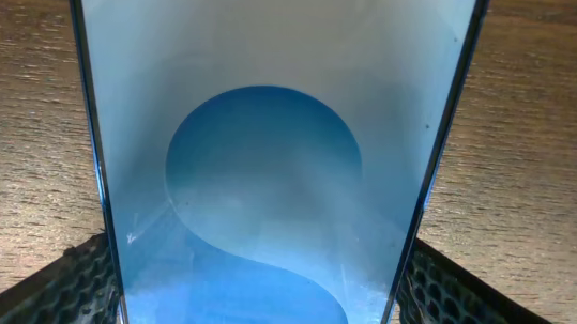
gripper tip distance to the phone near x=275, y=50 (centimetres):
5.7
